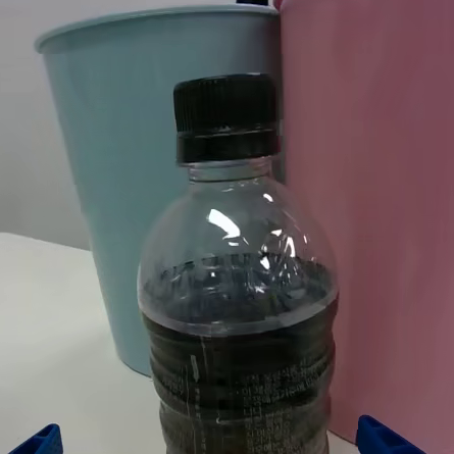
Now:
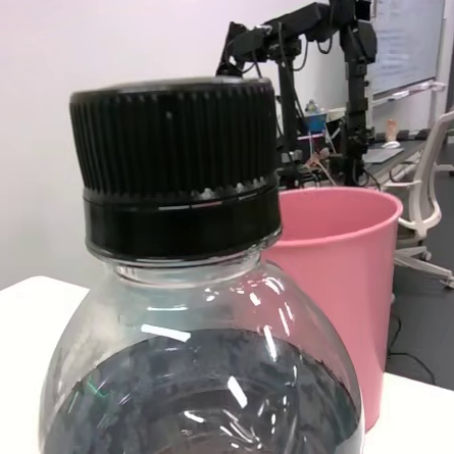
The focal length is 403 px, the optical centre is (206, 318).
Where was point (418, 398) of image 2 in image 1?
out of view
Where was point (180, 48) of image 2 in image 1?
hidden
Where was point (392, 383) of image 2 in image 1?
out of view
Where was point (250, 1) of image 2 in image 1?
out of view
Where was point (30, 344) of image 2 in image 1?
out of view
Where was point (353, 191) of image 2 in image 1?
out of view
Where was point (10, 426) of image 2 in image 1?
out of view
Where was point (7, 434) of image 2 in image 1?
out of view
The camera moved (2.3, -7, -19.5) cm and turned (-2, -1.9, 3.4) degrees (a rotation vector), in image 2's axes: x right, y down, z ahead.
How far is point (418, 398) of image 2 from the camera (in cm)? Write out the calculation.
Match in image 1: out of view, so can't triangulate
Depth by eye ≈ 43.9 cm
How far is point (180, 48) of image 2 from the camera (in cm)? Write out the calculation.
Match in image 1: hidden, so can't triangulate
Depth by eye ≈ 180.8 cm
